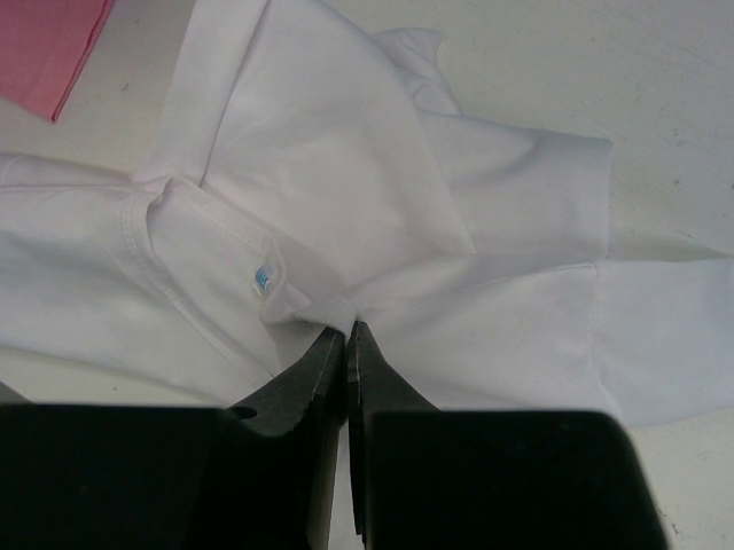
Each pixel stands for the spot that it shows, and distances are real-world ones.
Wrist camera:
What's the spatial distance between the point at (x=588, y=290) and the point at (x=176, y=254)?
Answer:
Measured in 3D, the distance from the point at (x=588, y=290) to the point at (x=176, y=254) is 21.0cm.
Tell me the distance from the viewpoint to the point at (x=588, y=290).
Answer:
The distance between the camera and the point at (x=588, y=290) comes out to 22.1cm.
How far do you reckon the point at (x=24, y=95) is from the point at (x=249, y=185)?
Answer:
Between the point at (x=24, y=95) and the point at (x=249, y=185), the distance is 18.0cm.
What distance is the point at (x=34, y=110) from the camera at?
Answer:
In this image, the depth of the point at (x=34, y=110) is roughly 29.0cm.
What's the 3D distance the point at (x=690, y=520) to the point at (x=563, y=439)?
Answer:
The distance separating the point at (x=690, y=520) and the point at (x=563, y=439) is roughly 29.4cm.
